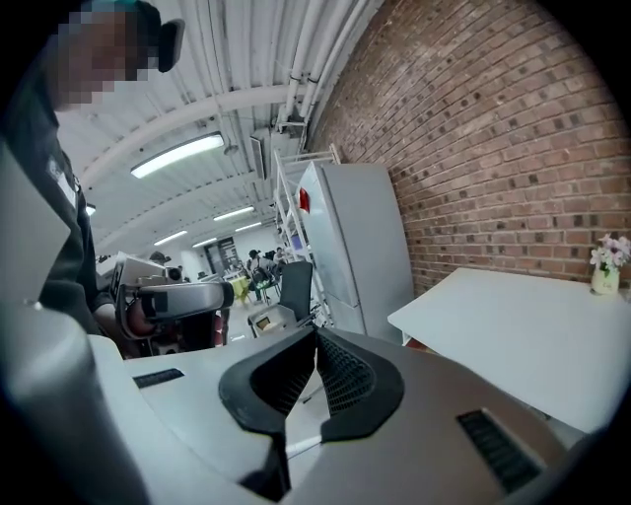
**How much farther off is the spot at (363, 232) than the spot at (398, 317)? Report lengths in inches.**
About 12.1 in

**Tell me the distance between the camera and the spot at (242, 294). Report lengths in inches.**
About 120.0 in

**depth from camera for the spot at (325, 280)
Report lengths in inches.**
About 45.3 in

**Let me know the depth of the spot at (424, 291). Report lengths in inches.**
About 38.3 in

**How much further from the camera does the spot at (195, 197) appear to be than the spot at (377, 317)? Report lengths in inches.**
About 67.6 in

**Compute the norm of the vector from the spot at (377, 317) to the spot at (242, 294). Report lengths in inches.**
About 118.1 in

